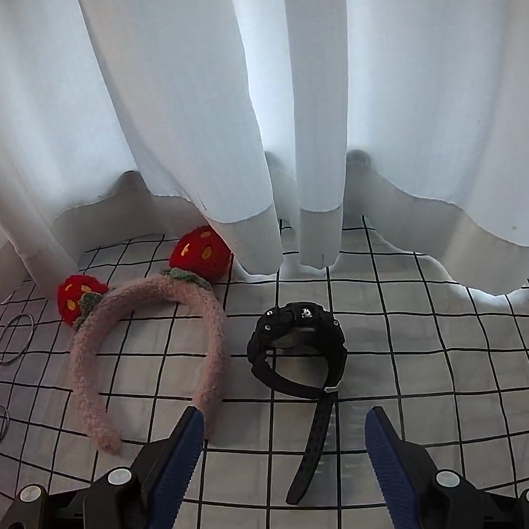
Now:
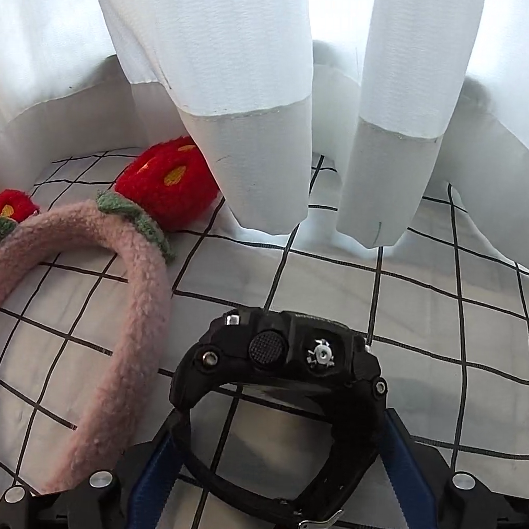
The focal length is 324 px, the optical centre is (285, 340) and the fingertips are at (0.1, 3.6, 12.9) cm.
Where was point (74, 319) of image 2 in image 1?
[165, 344]
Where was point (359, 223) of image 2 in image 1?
[311, 258]
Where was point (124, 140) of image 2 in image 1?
[143, 230]
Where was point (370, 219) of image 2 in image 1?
[317, 254]
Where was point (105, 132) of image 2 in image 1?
[127, 226]
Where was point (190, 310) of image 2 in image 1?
[236, 323]
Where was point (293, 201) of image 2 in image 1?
[276, 255]
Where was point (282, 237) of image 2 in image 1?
[273, 275]
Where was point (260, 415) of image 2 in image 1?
[287, 361]
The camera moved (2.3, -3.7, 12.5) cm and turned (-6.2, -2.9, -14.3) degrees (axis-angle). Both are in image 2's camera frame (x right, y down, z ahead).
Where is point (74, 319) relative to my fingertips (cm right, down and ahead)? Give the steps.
Match in image 1: (165, 344)
Lens distortion: too large to triangulate
Depth ~ 13.7 cm
Right of the camera ~ -10.5 cm
Down from the camera ~ -1.1 cm
Offset = (right, down, depth) - fingertips = (-10.5, -1.1, 13.7) - (0.1, 3.6, 12.9) = (-10.6, -4.7, 0.8) cm
Between the fingers? no
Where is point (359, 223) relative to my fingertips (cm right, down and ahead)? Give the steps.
Match in image 1: (311, 258)
Lens distortion: small
Corrected for the turn = (311, 258) rotated by (6.2, 2.9, 14.3) degrees = (353, 231)
Disparity in y = 231 - 223 = 8 px, too small to triangulate
Depth ~ 14.2 cm
Right of the camera ~ 3.5 cm
Down from the camera ~ -5.5 cm
Offset = (right, down, depth) - fingertips = (3.5, -5.5, 14.2) - (0.1, 3.6, 12.9) = (3.4, -9.1, 1.3) cm
Between the fingers? no
